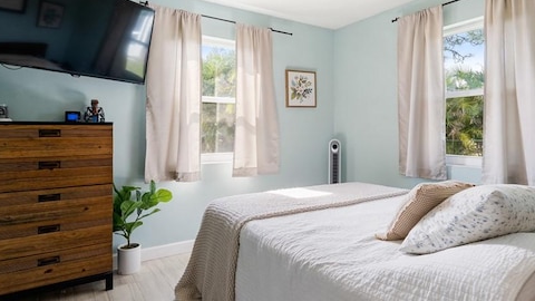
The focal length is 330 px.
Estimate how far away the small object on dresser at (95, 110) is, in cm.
259.2
